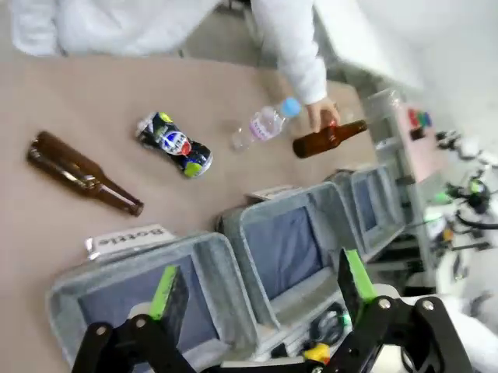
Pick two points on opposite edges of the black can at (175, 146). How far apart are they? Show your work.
Physical size ~ 13.3 cm
Endpoints: (143, 120), (205, 171)
Apparent size = sqrt((205 - 143)**2 + (171 - 120)**2) = 80 px
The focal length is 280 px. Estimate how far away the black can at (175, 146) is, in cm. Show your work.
Depth = focal length * physical size / apparent size = 280 * 13.3 / 80 = 46.5 cm
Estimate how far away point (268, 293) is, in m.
0.54
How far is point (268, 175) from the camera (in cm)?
61.9
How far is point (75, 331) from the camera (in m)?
0.32
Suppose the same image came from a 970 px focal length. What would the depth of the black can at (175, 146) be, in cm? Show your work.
Depth = focal length * physical size / apparent size = 970 * 13.3 / 80 = 161.3 cm
